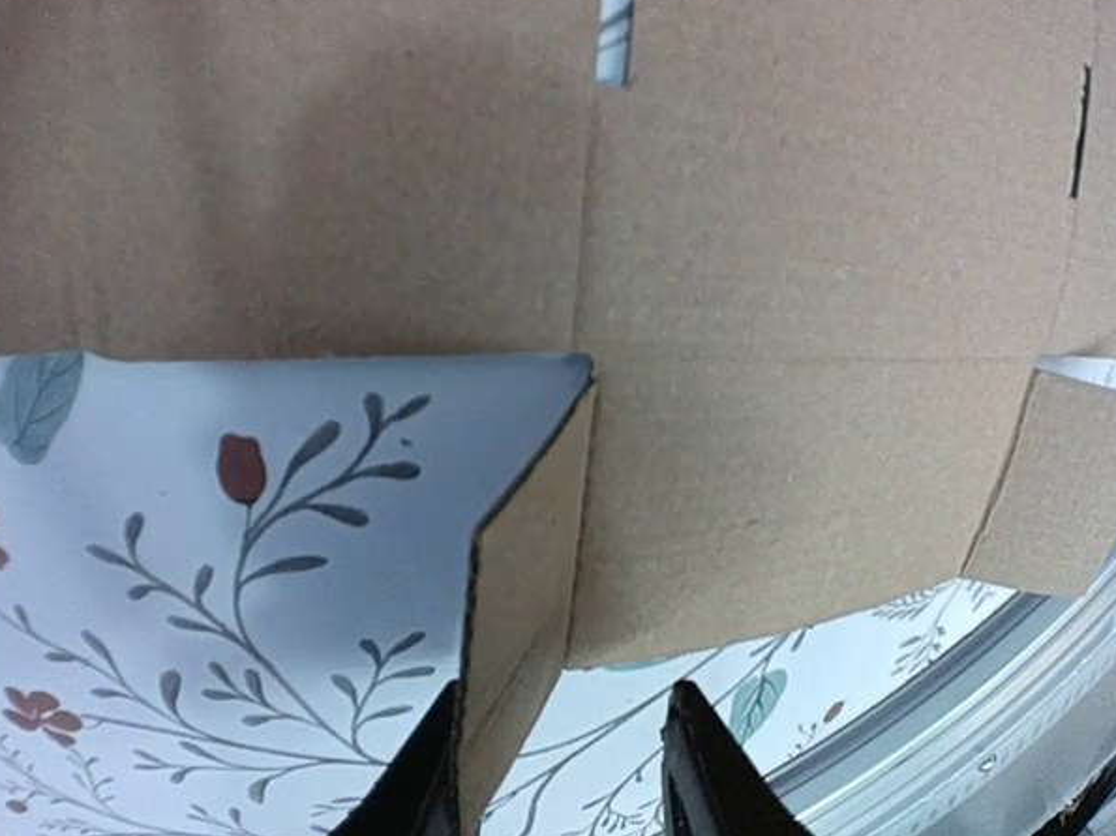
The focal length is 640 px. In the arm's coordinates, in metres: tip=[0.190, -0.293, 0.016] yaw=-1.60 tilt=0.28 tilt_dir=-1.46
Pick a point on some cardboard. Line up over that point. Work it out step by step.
Cardboard: at (858, 195)
Spot straight below the gripper: (558, 672)
Gap right in the picture ≈ 0.050 m
Gap up in the picture ≈ 0.076 m
Picture right, in the arm's axes = (cos(yaw), sin(yaw)) = (cos(-1.60), sin(-1.60)) = (-0.029, -1.000)
Picture up, in the arm's axes = (-sin(yaw), cos(yaw)) = (1.000, -0.029)
Move = gap right * picture right + gap up * picture up = 0.050 * (-0.029, -1.000) + 0.076 * (1.000, -0.029) = (0.075, -0.052) m
New position = tip + move = (0.190, -0.293) + (0.075, -0.052) = (0.265, -0.345) m
Length of the move = sqrt(0.075^2 + (-0.052)^2) = 0.091 m
Lined up before moving (within 0.02 m)? 0.091 >= 0.02, so no
